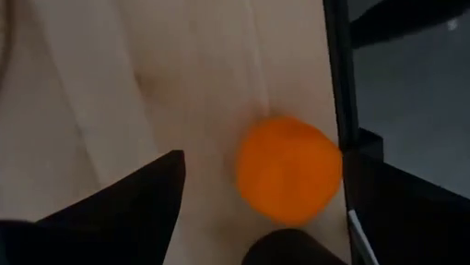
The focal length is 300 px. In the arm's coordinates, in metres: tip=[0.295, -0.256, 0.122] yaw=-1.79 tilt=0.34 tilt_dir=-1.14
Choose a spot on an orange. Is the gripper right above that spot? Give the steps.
Orange: at (287, 168)
Spot straight below the gripper: (208, 113)
Gap right in the image ≈ 0.051 m
Gap up in the image ≈ -0.036 m
Image right, in the arm's axes = (cos(yaw), sin(yaw)) = (cos(-1.79), sin(-1.79)) = (-0.217, -0.976)
Image up, in the arm's axes = (-sin(yaw), cos(yaw)) = (0.976, -0.217)
Move = gap right · image right + gap up · image up = 0.051 · (-0.217, -0.976) + (-0.036) · (0.976, -0.217) = (-0.046, -0.042) m
Target = tip + move = (0.295, -0.256) + (-0.046, -0.042) = (0.249, -0.298) m
Distance to move = √((-0.046)² + (-0.042)²) = 0.062 m
Lined up (within 0.02 m)? 0.062 ≥ 0.02, so no
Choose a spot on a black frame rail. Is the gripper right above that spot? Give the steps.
Black frame rail: at (334, 56)
Spot straight below the gripper: (208, 113)
Gap right in the image ≈ 0.118 m
Gap up in the image ≈ 0.049 m
Image right, in the arm's axes = (cos(yaw), sin(yaw)) = (cos(-1.79), sin(-1.79)) = (-0.217, -0.976)
Image up, in the arm's axes = (-sin(yaw), cos(yaw)) = (0.976, -0.217)
Move = gap right · image right + gap up · image up = 0.118 · (-0.217, -0.976) + 0.049 · (0.976, -0.217) = (0.022, -0.126) m
Target = tip + move = (0.295, -0.256) + (0.022, -0.126) = (0.317, -0.382) m
Distance to move = √(0.022² + (-0.126)²) = 0.128 m
Lined up (within 0.02 m)? 0.128 ≥ 0.02, so no
